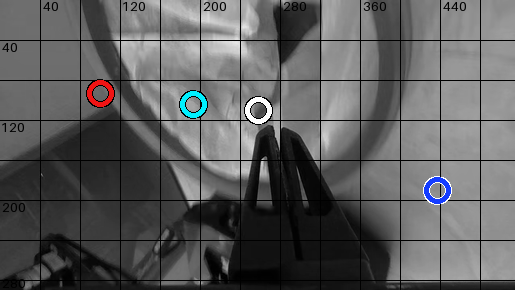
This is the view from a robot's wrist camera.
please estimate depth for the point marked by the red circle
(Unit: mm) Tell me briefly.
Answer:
Depth: 645mm.
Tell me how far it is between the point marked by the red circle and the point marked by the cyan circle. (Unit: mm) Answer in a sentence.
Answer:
I get 519mm.
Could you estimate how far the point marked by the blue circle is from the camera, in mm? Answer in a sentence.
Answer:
The camera is 460mm from the point marked by the blue circle.
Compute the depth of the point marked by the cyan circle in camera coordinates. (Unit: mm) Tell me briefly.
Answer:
258mm from the camera.
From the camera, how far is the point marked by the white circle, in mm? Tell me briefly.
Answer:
262mm or so.
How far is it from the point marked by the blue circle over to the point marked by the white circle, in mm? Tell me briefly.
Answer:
Around 396mm, point to point.
